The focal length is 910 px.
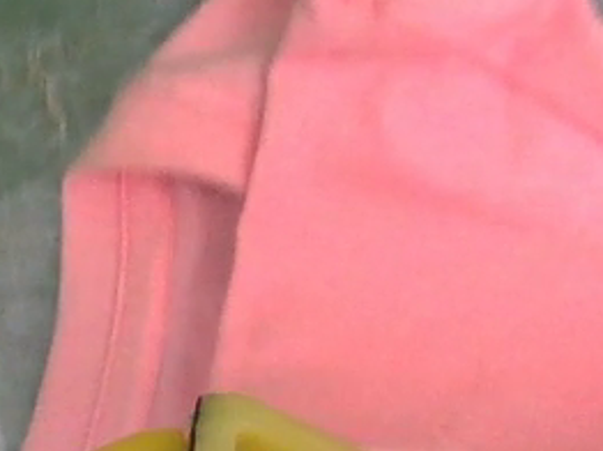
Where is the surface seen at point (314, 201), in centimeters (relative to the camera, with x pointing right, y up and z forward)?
(0.2, 0.5, 18.7)

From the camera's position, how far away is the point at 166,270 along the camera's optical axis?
7.47 inches

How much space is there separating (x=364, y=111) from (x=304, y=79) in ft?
0.05

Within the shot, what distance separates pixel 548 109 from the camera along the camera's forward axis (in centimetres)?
19.6

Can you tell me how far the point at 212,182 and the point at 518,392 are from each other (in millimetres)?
75

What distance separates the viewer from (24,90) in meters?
0.19

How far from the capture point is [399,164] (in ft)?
0.62

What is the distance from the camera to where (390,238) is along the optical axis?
19.1 centimetres

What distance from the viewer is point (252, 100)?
7.25 inches

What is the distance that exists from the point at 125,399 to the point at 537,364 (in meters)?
0.08

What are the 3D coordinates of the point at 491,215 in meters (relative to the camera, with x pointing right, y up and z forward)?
(0.039, 0.003, 0.195)

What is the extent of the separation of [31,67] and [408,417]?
0.351 ft

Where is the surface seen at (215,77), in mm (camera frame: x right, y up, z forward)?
(-18, 31, 183)

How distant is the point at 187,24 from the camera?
0.629 feet

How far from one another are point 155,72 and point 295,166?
0.115ft

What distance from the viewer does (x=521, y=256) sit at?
0.644 feet

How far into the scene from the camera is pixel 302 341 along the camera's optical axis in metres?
0.19

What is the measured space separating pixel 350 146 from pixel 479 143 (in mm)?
27
